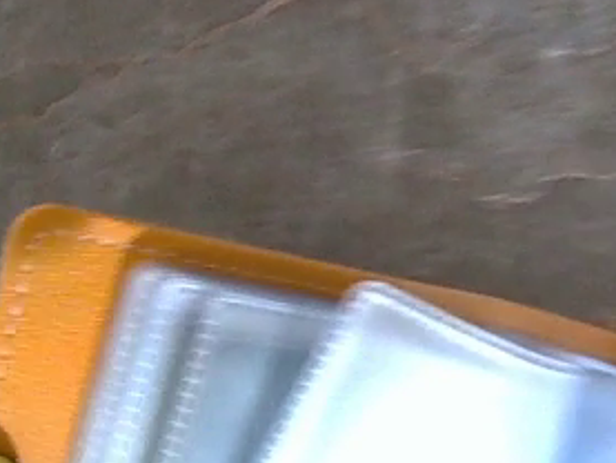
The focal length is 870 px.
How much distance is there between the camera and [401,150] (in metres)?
0.18

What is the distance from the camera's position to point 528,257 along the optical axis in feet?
0.54

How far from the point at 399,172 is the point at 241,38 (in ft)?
0.19

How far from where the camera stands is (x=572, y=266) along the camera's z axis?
159mm

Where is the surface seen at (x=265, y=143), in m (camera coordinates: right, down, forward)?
(-0.009, -0.020, 0.201)

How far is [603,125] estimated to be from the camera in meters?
0.16

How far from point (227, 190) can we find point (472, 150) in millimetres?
59

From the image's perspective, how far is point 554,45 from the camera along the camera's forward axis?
0.558 feet

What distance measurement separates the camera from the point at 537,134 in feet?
0.55

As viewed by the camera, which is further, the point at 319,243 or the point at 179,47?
the point at 179,47

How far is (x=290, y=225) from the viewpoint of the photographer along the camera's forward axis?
192 mm

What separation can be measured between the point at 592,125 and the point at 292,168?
6.7 centimetres

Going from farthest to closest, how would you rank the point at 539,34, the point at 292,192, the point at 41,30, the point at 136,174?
the point at 41,30, the point at 136,174, the point at 292,192, the point at 539,34

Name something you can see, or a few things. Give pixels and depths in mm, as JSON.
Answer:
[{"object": "card holder", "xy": [47, 312], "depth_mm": 122}]

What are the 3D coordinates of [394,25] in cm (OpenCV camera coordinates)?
(1.9, -4.6, 19.0)

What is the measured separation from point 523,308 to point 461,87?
48 millimetres

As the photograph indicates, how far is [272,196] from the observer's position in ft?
0.65

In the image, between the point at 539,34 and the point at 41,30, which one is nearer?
the point at 539,34
